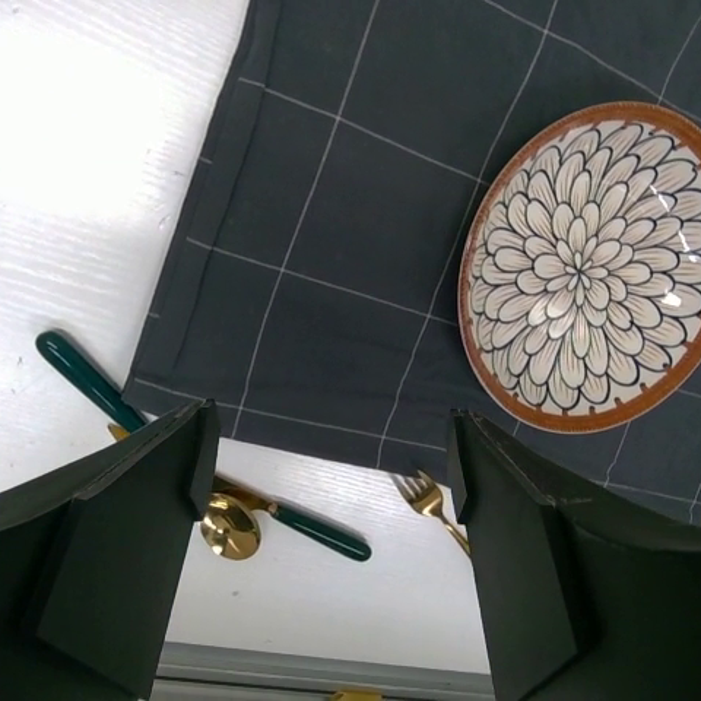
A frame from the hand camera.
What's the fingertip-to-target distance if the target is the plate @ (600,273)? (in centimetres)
30.2
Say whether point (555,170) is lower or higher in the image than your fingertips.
higher
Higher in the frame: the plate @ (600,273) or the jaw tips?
the plate @ (600,273)
